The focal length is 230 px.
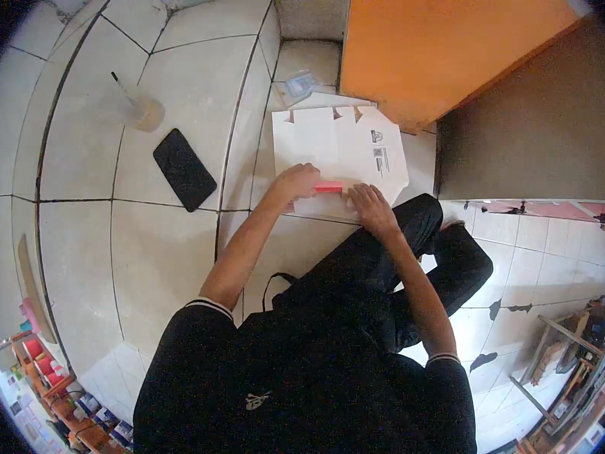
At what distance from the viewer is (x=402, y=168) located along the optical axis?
565mm

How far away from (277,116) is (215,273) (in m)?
0.461

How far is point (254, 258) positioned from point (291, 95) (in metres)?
0.487

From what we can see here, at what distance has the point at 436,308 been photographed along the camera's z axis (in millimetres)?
366

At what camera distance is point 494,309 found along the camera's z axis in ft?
3.318

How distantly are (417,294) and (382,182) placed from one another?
0.987 feet

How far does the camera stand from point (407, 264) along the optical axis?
435 millimetres

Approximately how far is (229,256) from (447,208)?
1185 mm

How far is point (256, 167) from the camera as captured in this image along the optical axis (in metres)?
0.625

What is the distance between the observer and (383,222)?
1.634ft

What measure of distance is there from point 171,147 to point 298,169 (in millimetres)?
273

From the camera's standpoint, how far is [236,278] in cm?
35.4

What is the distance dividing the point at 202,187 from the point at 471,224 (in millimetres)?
1265

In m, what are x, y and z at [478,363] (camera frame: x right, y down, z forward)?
(1.217, 0.957, 1.045)

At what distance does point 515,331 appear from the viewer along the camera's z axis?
3.403 ft

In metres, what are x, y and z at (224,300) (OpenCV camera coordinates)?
(-0.123, 0.114, 0.338)

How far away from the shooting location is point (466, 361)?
107.3 cm

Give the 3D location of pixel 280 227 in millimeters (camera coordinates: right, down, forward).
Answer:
(-59, 1, 611)
